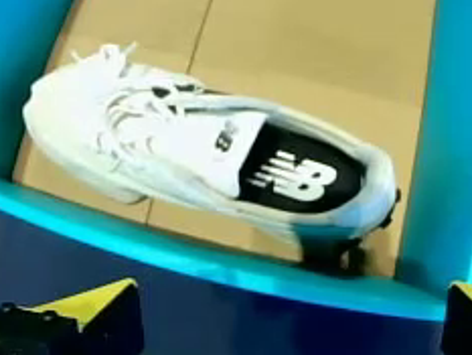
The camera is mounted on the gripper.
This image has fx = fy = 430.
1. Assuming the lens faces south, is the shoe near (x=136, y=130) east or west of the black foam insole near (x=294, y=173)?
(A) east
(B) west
(A)
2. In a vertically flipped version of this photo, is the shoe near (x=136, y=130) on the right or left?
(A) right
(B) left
(B)
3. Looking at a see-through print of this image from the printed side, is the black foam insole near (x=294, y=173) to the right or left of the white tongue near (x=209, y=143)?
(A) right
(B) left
(A)
